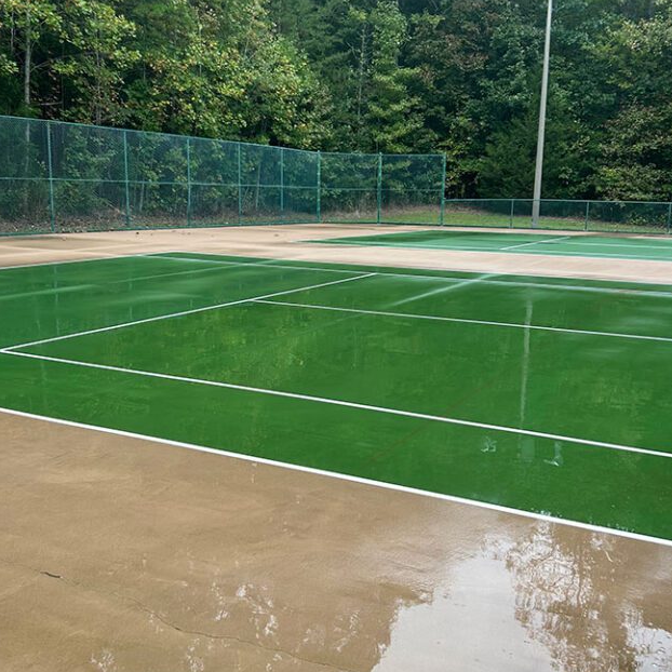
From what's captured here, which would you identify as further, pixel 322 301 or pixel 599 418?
pixel 322 301

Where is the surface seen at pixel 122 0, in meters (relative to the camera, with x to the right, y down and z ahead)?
(-6.80, -10.68, 25.90)

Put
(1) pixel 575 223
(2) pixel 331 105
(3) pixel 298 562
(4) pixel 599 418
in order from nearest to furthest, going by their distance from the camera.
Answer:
(3) pixel 298 562
(4) pixel 599 418
(1) pixel 575 223
(2) pixel 331 105

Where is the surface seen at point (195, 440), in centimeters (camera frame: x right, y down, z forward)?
(-86, 63, 489)

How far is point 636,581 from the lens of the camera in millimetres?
3205

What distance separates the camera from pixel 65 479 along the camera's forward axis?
420 centimetres

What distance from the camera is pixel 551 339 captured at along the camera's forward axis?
8423 mm

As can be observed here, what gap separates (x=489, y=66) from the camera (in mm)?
40592

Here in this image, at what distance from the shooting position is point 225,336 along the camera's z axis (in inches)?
325

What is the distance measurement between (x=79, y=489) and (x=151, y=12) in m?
25.7

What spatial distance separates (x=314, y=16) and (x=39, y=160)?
24.5m

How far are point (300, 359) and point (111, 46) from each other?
65.5 feet

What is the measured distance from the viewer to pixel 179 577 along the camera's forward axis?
3156mm

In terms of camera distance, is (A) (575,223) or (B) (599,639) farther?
(A) (575,223)

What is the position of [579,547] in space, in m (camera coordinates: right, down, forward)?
(1.06, 0.92, 3.53)

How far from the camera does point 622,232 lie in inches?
1173

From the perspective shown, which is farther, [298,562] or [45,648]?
[298,562]

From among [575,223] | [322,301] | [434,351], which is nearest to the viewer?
[434,351]

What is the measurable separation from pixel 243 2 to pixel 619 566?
3205cm

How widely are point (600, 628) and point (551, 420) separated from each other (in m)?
2.75

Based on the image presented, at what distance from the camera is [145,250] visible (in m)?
17.3

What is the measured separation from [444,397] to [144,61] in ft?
78.7

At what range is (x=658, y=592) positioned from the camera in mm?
3119
